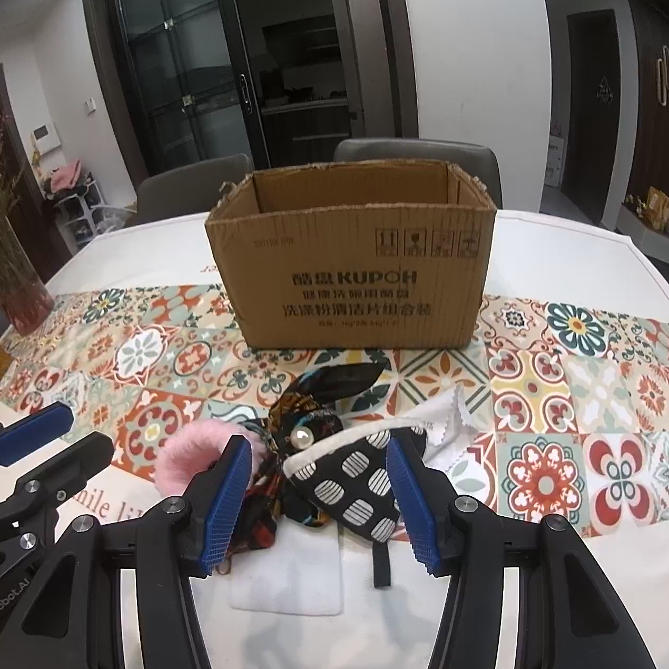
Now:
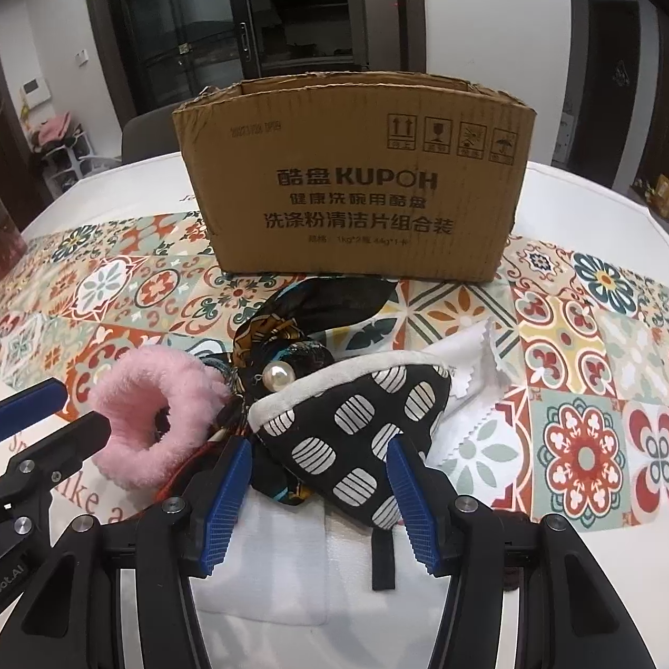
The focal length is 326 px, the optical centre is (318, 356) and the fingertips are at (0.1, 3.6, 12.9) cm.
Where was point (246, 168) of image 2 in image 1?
[266, 272]
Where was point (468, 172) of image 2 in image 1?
[441, 268]
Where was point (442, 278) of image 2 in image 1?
[427, 346]
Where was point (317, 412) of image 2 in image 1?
[331, 464]
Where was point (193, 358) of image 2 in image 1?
[237, 425]
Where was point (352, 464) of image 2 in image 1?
[355, 496]
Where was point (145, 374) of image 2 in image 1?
[207, 440]
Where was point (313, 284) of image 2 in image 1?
[325, 370]
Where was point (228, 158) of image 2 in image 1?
[252, 264]
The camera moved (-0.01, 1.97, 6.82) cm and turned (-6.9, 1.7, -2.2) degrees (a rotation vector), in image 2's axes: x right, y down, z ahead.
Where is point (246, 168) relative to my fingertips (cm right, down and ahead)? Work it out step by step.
In image 1: (266, 272)
Lens distortion: too large to triangulate
Depth ≈ 18.5 cm
Right of the camera ≈ -4.8 cm
Down from the camera ≈ -12.4 cm
From the fingertips = (right, down, depth) - fingertips = (-4.8, -12.4, 18.5) - (0.1, 3.6, 12.9) = (-4.9, -16.0, 5.6) cm
Between the fingers? no
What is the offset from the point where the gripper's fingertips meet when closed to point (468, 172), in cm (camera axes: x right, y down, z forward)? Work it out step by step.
In image 1: (441, 268)
Lens distortion: too large to triangulate
Depth ≈ 16.3 cm
Right of the camera ≈ 9.3 cm
Down from the camera ≈ -11.5 cm
From the fingertips = (right, down, depth) - fingertips = (9.3, -11.5, 16.3) - (0.1, 3.6, 12.9) = (9.2, -15.1, 3.4) cm
Between the fingers? no
